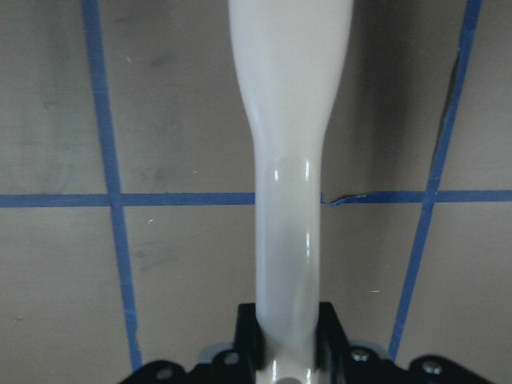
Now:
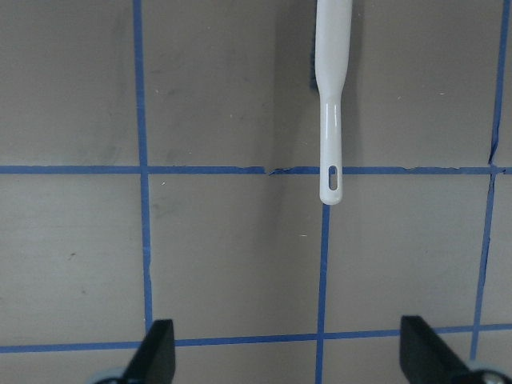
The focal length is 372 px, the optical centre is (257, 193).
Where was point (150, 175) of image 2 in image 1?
[126, 208]
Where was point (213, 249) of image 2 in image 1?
[233, 310]
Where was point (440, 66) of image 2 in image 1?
out of view
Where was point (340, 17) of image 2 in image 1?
out of view
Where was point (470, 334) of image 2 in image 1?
out of view
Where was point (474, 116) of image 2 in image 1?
out of view
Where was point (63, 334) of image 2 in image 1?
out of view
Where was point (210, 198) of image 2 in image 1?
[228, 242]
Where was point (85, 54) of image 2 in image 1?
out of view
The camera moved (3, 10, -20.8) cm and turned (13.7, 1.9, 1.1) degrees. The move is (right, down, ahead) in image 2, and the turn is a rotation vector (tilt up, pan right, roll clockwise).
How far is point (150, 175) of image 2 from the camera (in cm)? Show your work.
In image 1: (126, 208)
Lens distortion: small
With the camera's turn undone = (126, 208) rotated by (-13.7, -1.9, -1.1) degrees = (107, 303)
Parallax in y = 303 − 175 = 128 px
Pixels from centre = 303 − 193 = 110 px
Depth = (focal length × move down − pixels from centre × move ahead) ÷ parallax = (372 × 10 − 110 × (-20.8)) ÷ 128 = (3720 − (-2288)) ÷ 128 = 6008 ÷ 128 = 46.9 cm
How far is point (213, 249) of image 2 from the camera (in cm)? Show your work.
In image 1: (233, 310)
Lens distortion: small
With the camera's turn undone = (233, 310) rotated by (-13.7, -1.9, -1.1) degrees = (220, 419)
Parallax in y = 419 − 249 = 170 px
Pixels from centre = 419 − 193 = 226 px
Depth = (focal length × move down − pixels from centre × move ahead) ÷ parallax = (372 × 10 − 226 × (-20.8)) ÷ 170 = (3720 − (-4700.8)) ÷ 170 = 8420.8 ÷ 170 = 49.5 cm
